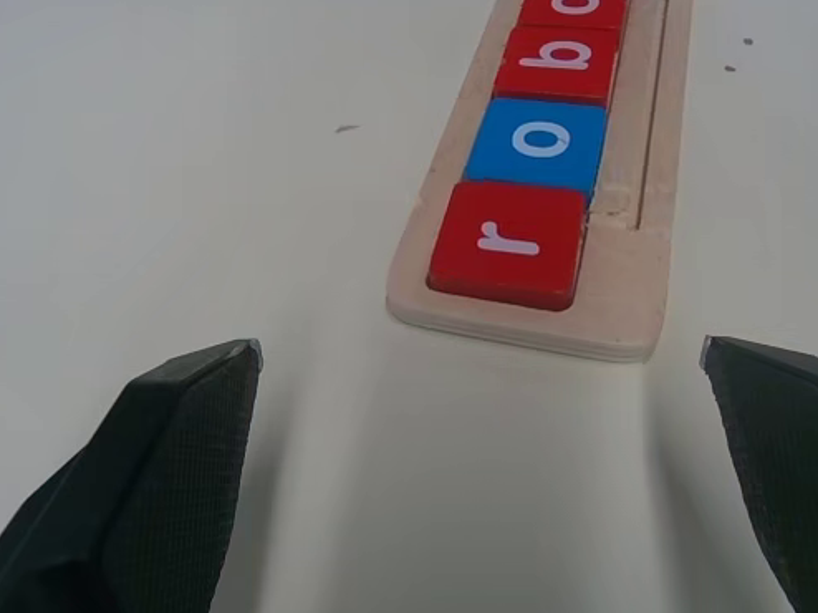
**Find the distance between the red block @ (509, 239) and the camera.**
Roughly 141 mm.

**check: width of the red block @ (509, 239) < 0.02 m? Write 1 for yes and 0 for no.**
0

